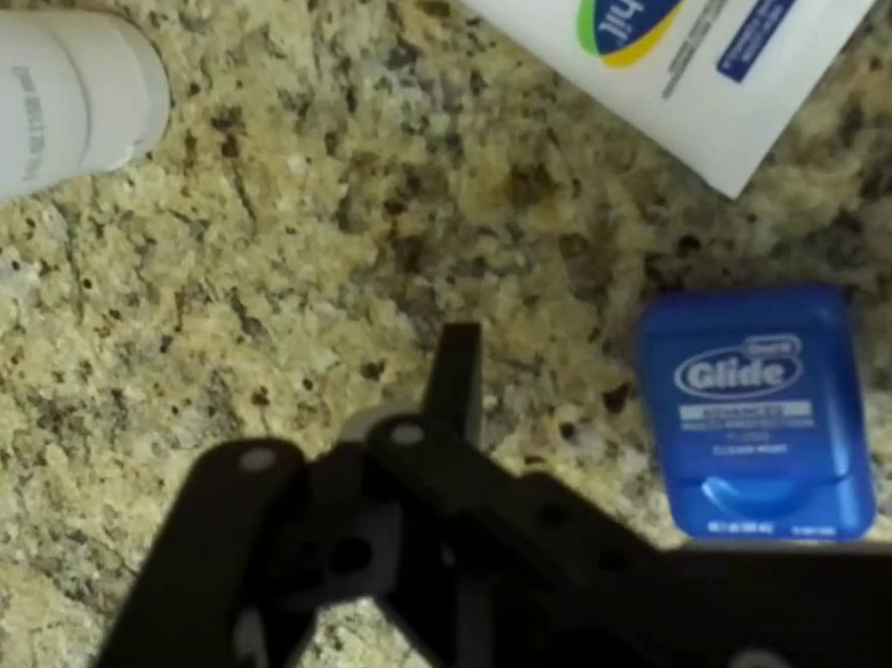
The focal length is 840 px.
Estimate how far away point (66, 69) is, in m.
0.18
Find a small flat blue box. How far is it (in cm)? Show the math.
Position in the image: (757, 417)
Opposite edges: (650, 432), (862, 405)
Apparent span = sqrt((862 - 650)^2 + (432 - 405)^2) = 214 px
Real span: about 4.0 cm
Depth = focal length * real span / apparent span = 840 * 4.0 / 214 = 15.7 cm
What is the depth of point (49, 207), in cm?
23.1
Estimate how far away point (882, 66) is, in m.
0.15
